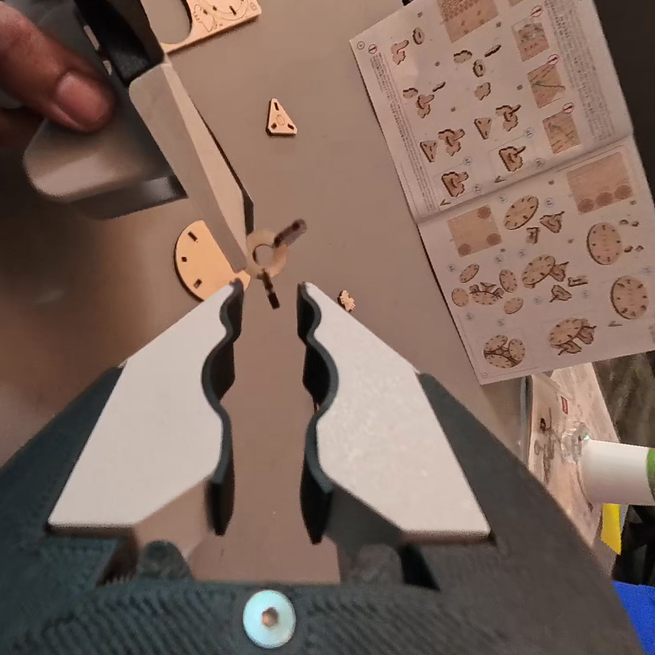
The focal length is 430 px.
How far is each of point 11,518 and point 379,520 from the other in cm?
5.6

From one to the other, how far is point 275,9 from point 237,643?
40.2 centimetres

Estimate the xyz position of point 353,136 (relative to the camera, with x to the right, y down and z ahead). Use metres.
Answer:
(0.018, -0.167, 0.378)

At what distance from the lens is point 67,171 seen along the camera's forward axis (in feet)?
0.412

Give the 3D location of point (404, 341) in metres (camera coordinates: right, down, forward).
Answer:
(0.063, 0.012, 0.389)

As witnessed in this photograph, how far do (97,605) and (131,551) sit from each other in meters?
0.012

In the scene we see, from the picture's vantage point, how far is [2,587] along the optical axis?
0.051m

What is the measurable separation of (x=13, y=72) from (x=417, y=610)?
0.506 feet

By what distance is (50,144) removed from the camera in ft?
0.410

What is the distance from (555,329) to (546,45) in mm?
238

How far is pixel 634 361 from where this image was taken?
3756 mm

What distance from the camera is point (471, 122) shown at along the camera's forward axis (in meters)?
0.391

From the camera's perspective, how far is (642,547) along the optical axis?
8.760 ft

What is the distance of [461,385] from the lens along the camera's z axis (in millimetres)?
445

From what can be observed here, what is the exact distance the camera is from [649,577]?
2554mm

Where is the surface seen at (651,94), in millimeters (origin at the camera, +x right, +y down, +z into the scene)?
(243, -180, 365)

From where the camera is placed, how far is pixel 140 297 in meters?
0.220
